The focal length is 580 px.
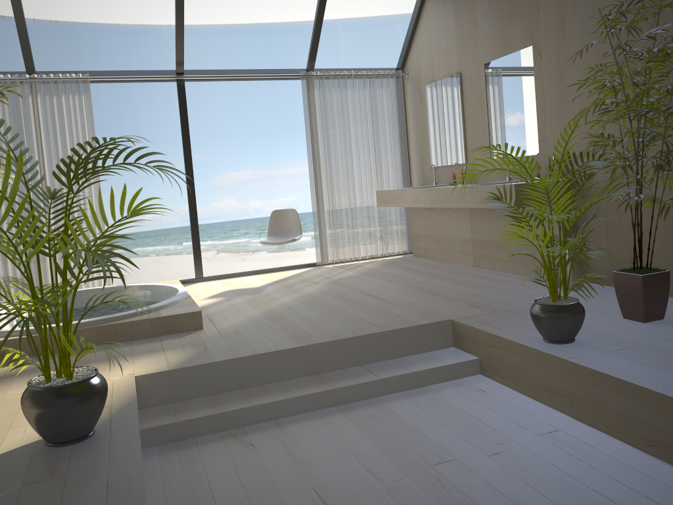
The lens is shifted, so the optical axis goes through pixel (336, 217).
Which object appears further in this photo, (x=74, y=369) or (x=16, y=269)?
(x=16, y=269)

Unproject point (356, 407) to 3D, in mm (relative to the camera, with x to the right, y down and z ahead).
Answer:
(102, 967, 2966)

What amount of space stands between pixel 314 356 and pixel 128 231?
43.5 feet

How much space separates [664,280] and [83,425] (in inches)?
114

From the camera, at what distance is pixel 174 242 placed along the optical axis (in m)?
15.8

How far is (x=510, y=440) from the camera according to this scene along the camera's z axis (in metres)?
2.46

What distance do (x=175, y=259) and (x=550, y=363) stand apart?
14.2 metres

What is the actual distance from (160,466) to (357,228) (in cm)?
416

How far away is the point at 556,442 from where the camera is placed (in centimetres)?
240

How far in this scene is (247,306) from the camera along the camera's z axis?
449cm

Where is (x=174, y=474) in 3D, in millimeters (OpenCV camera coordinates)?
(-670, 1062, 2407)

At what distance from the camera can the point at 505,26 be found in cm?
489

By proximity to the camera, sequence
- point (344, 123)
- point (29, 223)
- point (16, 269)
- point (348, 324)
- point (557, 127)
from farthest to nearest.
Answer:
point (344, 123), point (16, 269), point (557, 127), point (348, 324), point (29, 223)

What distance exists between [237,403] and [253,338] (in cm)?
60

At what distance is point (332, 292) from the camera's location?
4.74 metres

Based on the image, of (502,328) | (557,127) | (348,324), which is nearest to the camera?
(502,328)

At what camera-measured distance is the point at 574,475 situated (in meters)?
2.14

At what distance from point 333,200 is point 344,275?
3.47ft

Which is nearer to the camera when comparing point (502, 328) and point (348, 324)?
point (502, 328)

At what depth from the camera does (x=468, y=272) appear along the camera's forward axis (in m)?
5.18

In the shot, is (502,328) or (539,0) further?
(539,0)

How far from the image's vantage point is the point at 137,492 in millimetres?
1751

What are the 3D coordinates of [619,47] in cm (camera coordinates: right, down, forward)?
(145, -88, 299)
